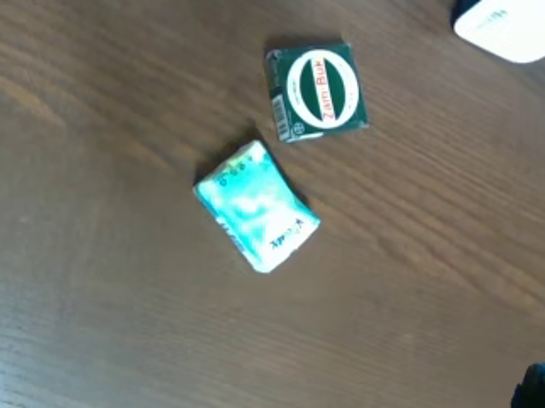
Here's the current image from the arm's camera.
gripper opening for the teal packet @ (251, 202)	0.051 metres
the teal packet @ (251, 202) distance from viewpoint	0.360 metres
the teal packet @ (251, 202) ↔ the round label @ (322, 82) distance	0.105 metres
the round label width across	0.054 metres
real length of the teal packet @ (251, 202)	0.075 metres
